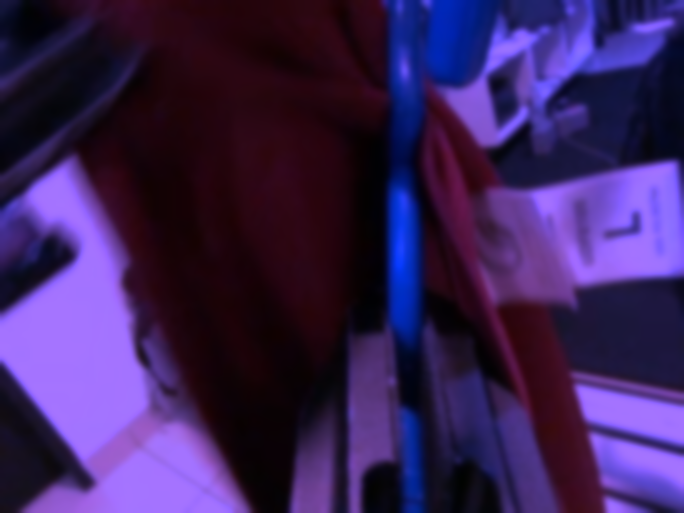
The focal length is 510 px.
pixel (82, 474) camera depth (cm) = 104.7
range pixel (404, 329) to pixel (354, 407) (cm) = 2.1
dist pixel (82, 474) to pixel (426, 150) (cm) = 118.3
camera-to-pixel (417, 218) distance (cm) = 9.4
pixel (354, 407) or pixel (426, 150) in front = pixel (354, 407)
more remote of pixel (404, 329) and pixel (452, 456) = pixel (404, 329)
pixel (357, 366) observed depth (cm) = 7.7
